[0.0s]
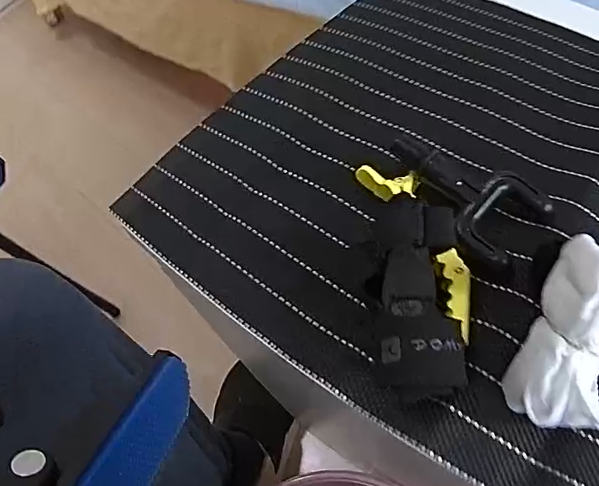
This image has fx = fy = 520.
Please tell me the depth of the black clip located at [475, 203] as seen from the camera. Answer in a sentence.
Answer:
It's 230 mm away.
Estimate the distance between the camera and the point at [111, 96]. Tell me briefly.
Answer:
1153 mm.
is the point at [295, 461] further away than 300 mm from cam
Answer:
yes
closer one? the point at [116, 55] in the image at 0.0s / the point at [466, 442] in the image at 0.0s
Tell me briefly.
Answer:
The point at [466, 442] in the image at 0.0s, it seems.
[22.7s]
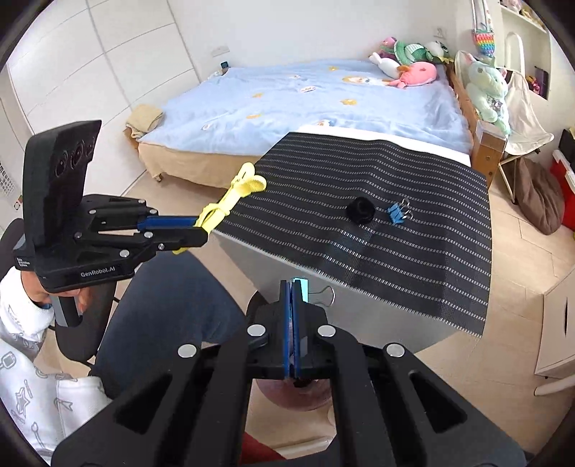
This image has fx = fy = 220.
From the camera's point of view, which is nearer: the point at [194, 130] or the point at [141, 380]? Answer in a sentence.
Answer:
The point at [141, 380] is the nearer one.
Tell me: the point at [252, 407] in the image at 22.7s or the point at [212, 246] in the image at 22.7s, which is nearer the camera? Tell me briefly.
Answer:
Should be the point at [252, 407] in the image at 22.7s.
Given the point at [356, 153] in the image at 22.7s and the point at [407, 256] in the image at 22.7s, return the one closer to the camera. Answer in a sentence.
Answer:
The point at [407, 256] in the image at 22.7s is closest.
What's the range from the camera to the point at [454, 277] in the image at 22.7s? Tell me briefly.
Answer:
193 mm from the camera.
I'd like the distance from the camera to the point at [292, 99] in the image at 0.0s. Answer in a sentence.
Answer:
Its depth is about 319 mm.
